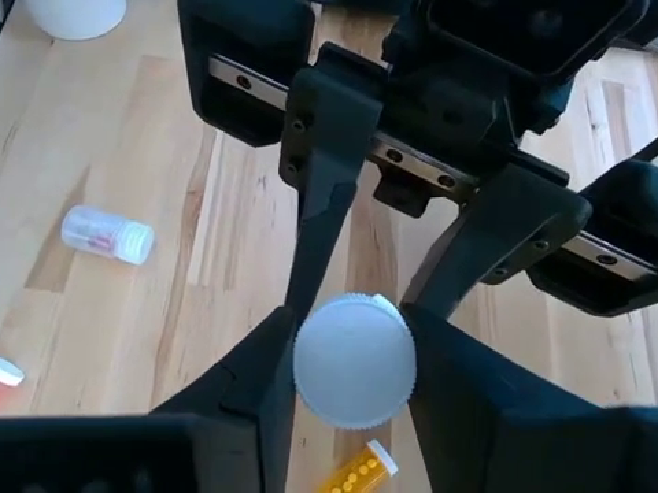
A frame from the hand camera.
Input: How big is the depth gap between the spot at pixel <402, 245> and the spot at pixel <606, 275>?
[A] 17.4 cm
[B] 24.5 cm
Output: [B]
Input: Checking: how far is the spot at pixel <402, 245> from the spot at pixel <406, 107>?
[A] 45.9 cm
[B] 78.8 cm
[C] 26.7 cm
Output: [C]
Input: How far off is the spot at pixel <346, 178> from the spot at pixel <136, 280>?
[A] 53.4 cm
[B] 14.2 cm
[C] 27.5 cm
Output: [C]
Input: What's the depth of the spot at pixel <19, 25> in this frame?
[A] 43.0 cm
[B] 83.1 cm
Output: [A]
